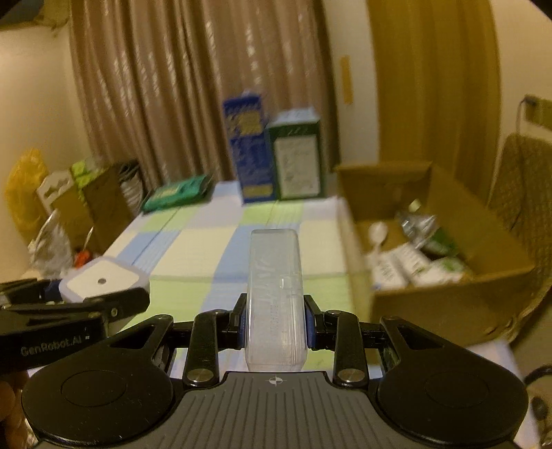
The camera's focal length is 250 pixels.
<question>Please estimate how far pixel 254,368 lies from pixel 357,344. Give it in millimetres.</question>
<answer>50 millimetres</answer>
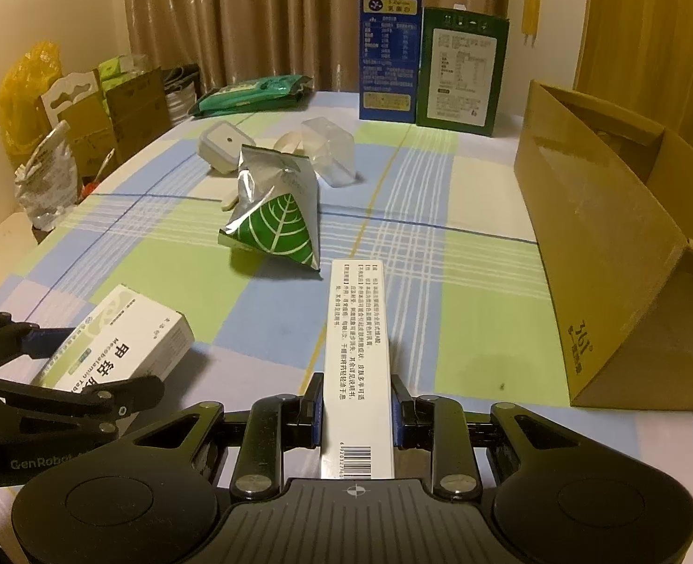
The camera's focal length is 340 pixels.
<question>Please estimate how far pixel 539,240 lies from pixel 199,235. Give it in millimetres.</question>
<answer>324 millimetres</answer>
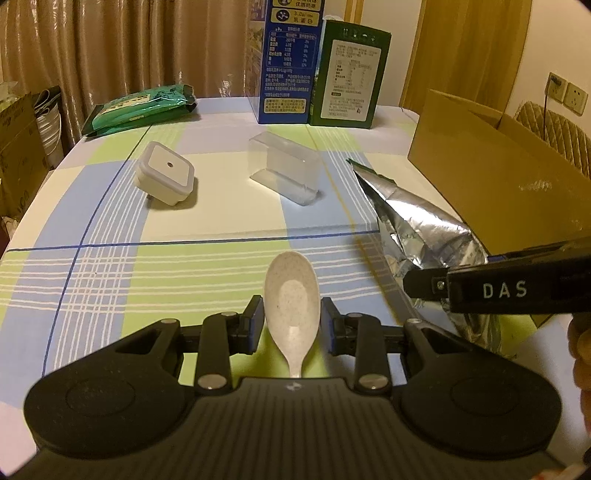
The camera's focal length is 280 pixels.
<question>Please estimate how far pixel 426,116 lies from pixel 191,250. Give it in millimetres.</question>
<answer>374 millimetres</answer>
